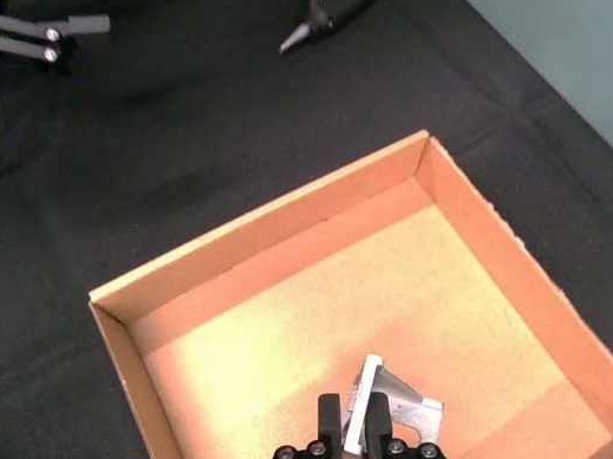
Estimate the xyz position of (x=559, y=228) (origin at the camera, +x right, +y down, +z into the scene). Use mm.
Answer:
(157, -1, 283)

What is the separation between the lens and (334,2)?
1.104 feet

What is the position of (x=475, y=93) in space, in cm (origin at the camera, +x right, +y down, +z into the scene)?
(11.9, -9.6, 32.6)

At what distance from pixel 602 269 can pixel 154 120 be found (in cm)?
29.8

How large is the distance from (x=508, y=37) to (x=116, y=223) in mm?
314

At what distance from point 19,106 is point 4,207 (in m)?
0.076

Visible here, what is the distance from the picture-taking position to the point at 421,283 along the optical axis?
0.877ft

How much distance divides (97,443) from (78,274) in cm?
9.3

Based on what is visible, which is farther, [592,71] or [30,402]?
[592,71]

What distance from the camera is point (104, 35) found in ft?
0.750

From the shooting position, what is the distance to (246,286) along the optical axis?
10.40 inches

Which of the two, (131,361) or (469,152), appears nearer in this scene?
(131,361)

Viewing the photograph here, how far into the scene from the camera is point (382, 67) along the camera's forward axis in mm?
337

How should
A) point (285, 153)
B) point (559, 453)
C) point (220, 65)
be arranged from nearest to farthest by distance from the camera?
point (559, 453), point (285, 153), point (220, 65)

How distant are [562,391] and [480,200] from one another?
0.368 ft

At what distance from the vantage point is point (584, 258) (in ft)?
0.903

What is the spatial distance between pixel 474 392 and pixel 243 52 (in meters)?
0.272

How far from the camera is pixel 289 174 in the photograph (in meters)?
0.299

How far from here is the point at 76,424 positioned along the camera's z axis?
0.232m

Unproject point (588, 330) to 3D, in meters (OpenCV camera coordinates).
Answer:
(0.137, 0.049, 0.220)

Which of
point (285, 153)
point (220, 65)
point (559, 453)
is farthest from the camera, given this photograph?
point (220, 65)

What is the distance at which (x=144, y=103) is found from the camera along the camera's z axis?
31.9 cm
